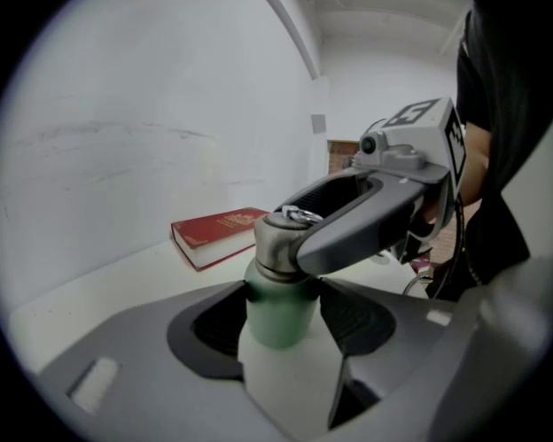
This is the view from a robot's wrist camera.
Looking at this photo, what's the depth of the pale green bottle @ (280, 310)?
[A] 0.13 metres
[B] 0.08 metres
=> B
farther from camera: the surface at (209, 206) or the surface at (279, 233)?
[A] the surface at (279, 233)
[B] the surface at (209, 206)
=> B
From this vantage point, how far off is the surface at (264, 150)?
[A] 0.40 metres
[B] 0.25 metres
[C] 0.99 metres
[D] 0.63 metres
=> D
depth from camera for the surface at (378, 136)
[A] 0.09 metres
[B] 0.05 metres
=> A
Find the depth of the surface at (189, 178).
[A] 0.33 metres
[B] 0.92 metres
[C] 1.52 metres
[D] 0.55 metres
=> A
